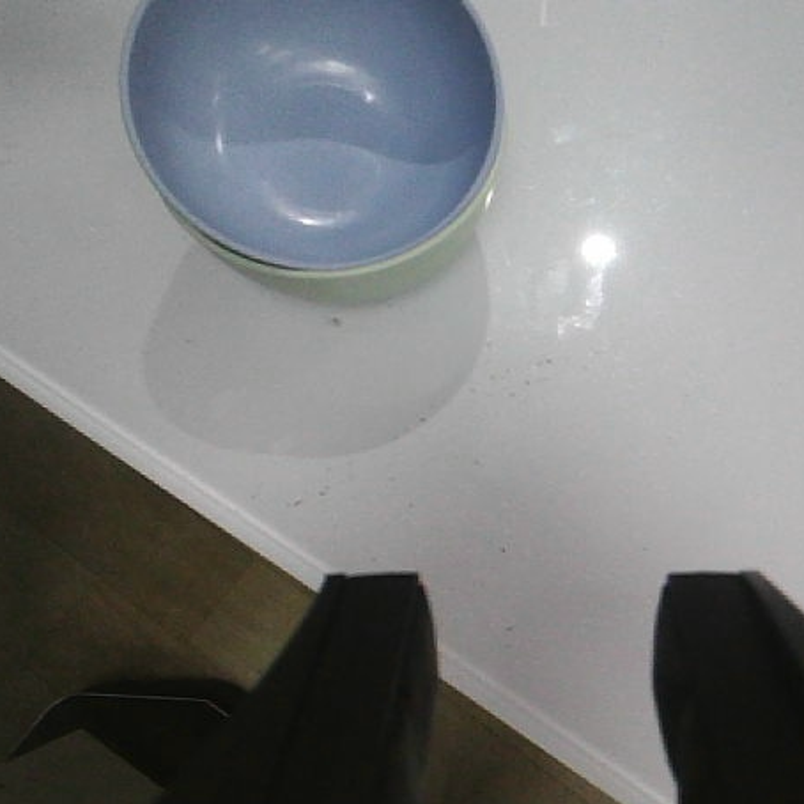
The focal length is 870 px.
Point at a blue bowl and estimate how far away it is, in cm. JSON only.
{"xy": [319, 133], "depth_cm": 38.2}
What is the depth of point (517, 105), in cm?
41.1
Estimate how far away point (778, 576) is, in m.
0.329
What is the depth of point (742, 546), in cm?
33.4
